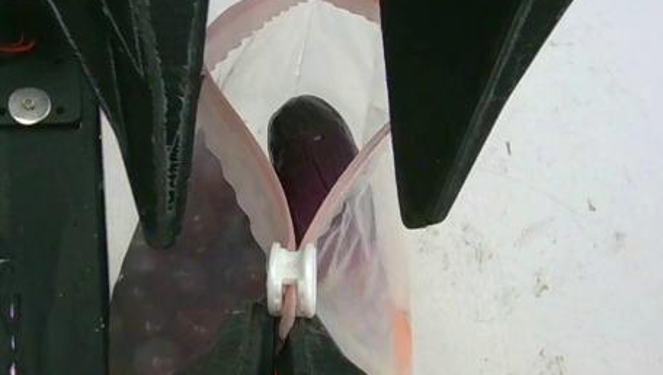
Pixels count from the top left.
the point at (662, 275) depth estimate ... 58.3 centimetres
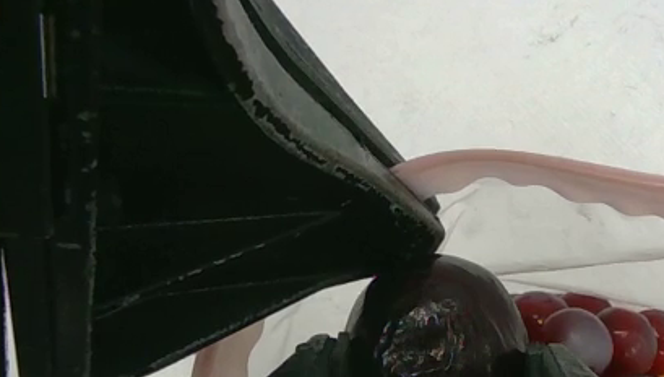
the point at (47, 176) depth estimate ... 8.3 centimetres
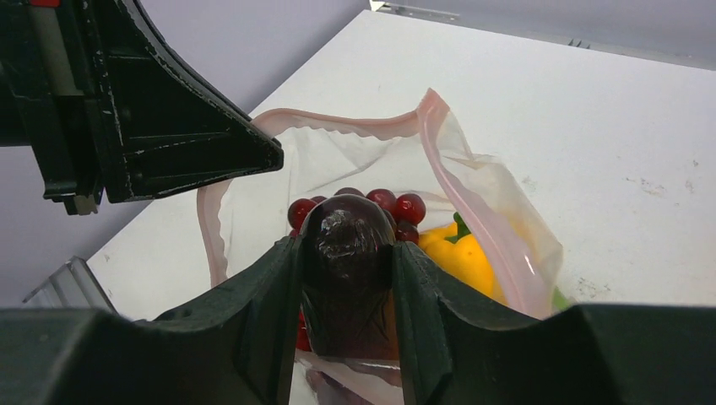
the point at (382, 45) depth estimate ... 67.8 centimetres
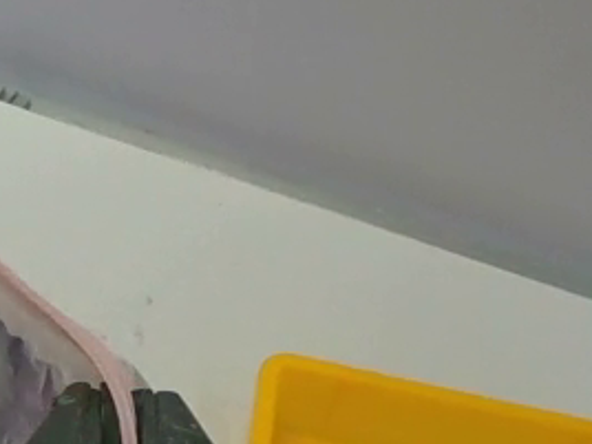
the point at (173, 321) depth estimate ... 66.4 centimetres
